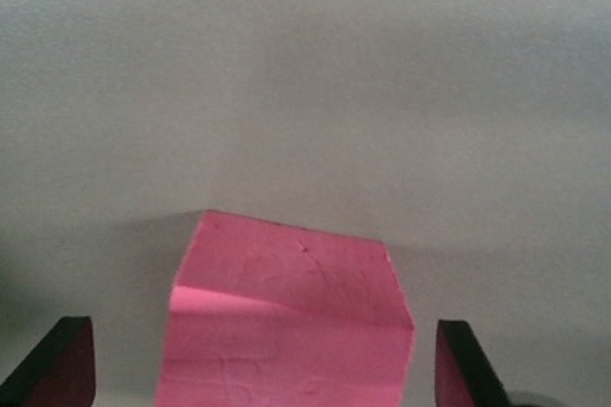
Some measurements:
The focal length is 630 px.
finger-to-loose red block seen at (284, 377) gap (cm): 1
